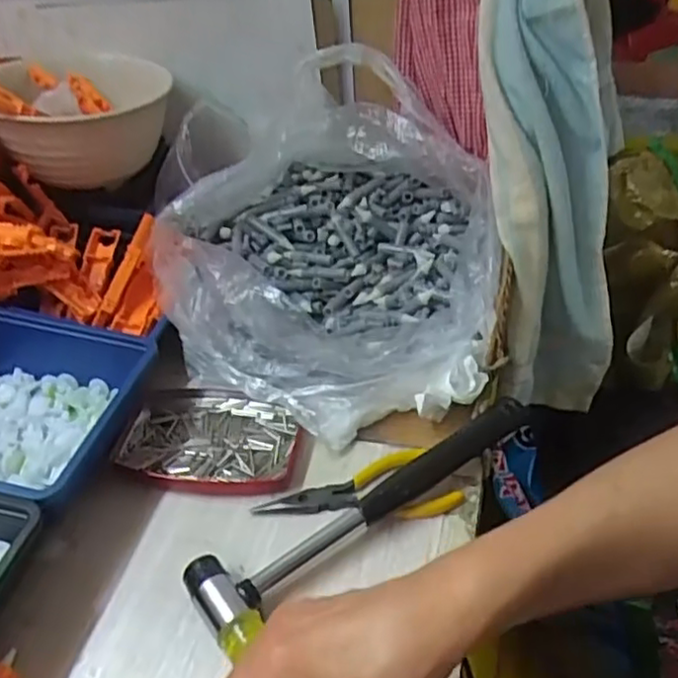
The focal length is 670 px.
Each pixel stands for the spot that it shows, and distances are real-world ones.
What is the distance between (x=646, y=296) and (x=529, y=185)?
32.9cm

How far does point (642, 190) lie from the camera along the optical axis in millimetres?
927

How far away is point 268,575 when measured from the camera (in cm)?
37.0

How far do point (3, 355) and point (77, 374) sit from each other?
0.191ft

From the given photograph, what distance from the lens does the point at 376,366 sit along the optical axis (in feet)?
1.482

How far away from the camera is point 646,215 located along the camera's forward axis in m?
0.913

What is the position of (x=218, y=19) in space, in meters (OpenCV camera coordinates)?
(-0.114, -0.305, 0.640)

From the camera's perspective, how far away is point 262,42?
0.610m

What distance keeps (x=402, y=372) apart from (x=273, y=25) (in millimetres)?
358

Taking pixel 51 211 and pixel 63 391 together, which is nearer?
pixel 63 391

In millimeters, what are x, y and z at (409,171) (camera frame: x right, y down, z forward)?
(61, -145, 583)

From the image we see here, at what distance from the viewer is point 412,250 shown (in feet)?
1.847

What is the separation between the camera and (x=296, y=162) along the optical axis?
618 millimetres

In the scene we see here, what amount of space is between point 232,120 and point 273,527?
37.7 centimetres

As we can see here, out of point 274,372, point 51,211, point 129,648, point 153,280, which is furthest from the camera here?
point 51,211

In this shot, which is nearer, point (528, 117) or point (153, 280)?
point (528, 117)

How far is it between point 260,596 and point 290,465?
0.306 feet

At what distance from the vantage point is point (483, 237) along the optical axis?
1.742 ft

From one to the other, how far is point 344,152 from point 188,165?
133 millimetres

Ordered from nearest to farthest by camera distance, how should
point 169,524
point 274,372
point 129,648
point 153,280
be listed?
point 129,648, point 169,524, point 274,372, point 153,280

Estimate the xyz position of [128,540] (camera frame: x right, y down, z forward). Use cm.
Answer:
(-12.8, 12.2, 40.9)

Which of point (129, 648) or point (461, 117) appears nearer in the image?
point (129, 648)

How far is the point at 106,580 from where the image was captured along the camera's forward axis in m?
0.389
